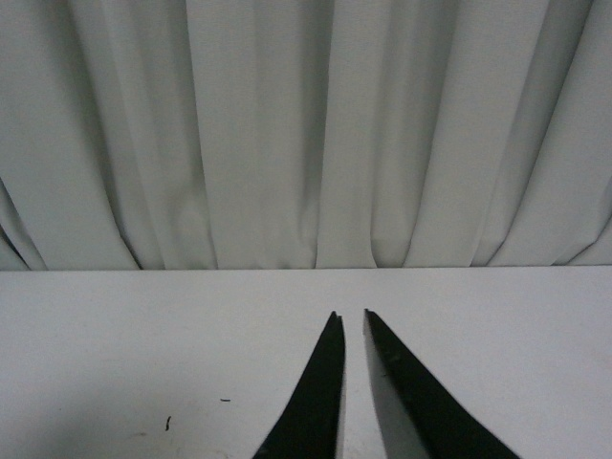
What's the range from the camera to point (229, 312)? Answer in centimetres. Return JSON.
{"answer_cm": 48.8}

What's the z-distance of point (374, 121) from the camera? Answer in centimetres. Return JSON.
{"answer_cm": 41.9}

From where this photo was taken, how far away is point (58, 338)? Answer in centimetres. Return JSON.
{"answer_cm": 45.0}

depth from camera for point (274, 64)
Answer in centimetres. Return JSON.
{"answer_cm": 38.7}

